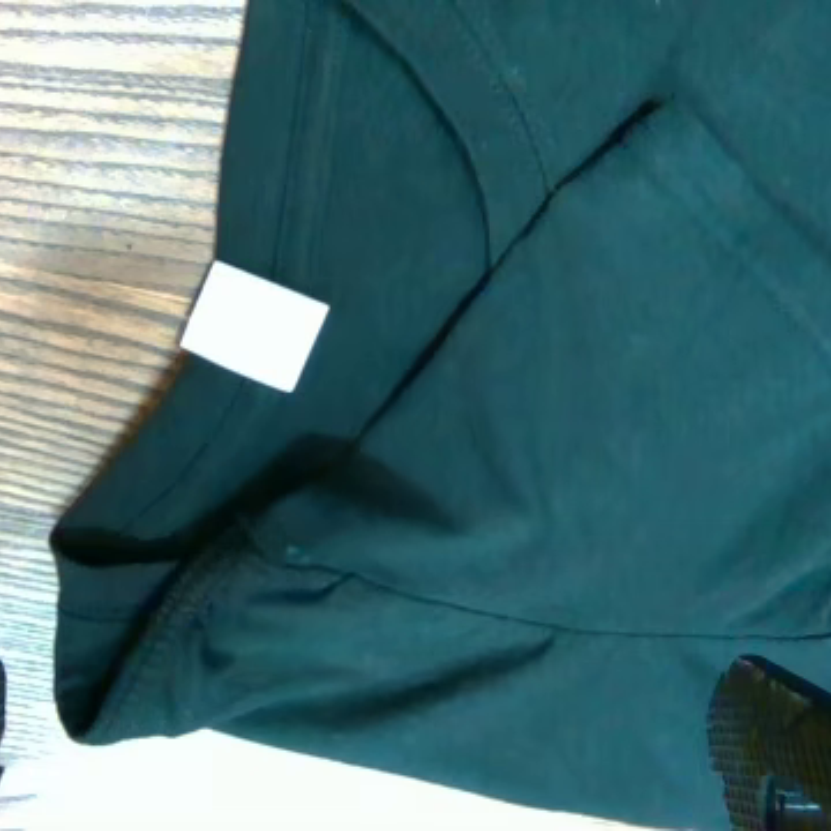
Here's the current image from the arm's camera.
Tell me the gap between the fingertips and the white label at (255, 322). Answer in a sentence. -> The separation between the fingertips and the white label at (255, 322) measures 13.8 centimeters.
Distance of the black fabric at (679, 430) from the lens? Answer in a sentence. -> The photo places the black fabric at (679, 430) at a depth of 23.8 centimeters.
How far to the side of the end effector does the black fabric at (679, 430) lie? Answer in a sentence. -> To line the gripper up with the black fabric at (679, 430), it needs to move 10.1 centimeters right.
